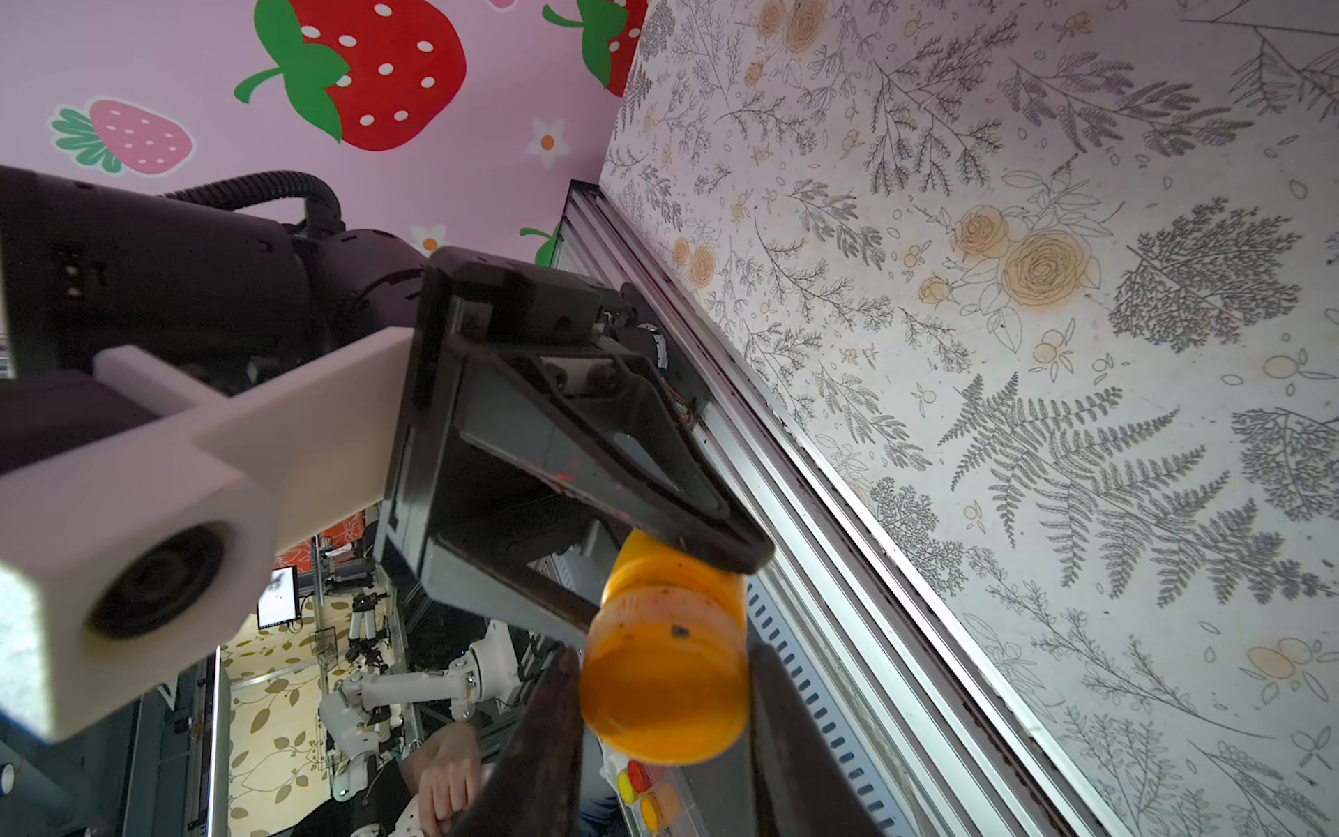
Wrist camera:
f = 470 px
<question>Jaw opening for the orange paint jar at 667,655 in metres?</question>
<answer>around 0.030 m</answer>
<question>Along the viewing direction, how far away is the orange paint jar at 667,655 in metres?</question>
<answer>around 0.080 m</answer>
